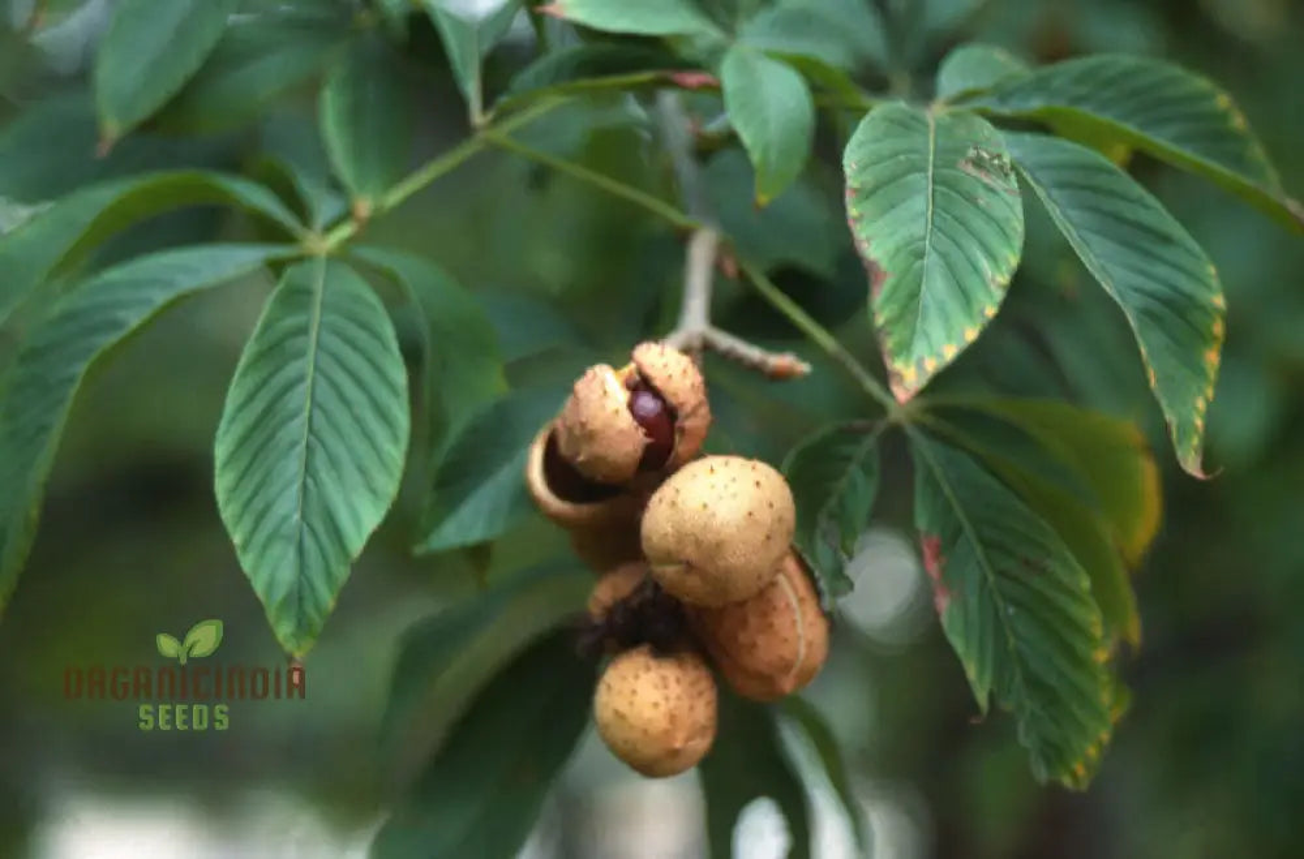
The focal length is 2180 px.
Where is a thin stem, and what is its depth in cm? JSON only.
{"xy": [743, 265], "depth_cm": 63.9}
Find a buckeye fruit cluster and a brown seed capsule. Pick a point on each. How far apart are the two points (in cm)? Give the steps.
Buckeye fruit cluster: at (674, 558), depth ≈ 52.2 cm
Brown seed capsule: at (635, 416), depth ≈ 54.0 cm
Difference in the image plane ≈ 3.5 cm
Depth difference = 54.0 − 52.2 = 1.8 cm
Distance = √(difference in the image plane² + depth difference²) = √(3.5² + 1.8²) = 3.9 cm
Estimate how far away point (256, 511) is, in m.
0.517
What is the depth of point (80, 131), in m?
0.654
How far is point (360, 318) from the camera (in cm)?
55.9
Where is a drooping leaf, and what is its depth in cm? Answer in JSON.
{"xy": [309, 442], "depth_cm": 52.8}
